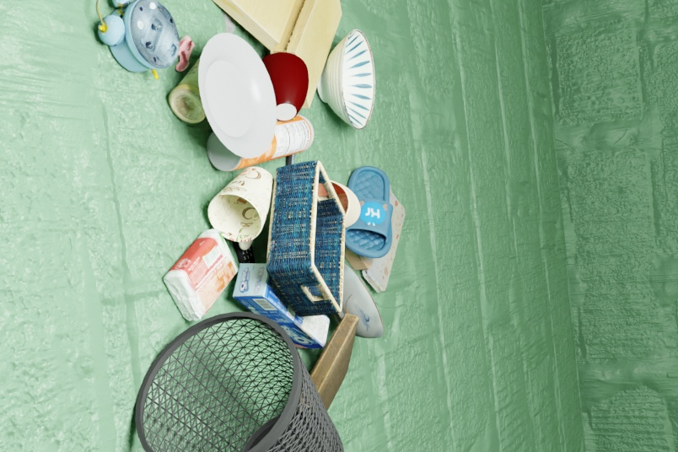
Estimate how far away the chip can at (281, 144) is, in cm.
119.2
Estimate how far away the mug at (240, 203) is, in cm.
112.9
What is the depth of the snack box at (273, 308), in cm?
119.1
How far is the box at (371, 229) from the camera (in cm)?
153.2
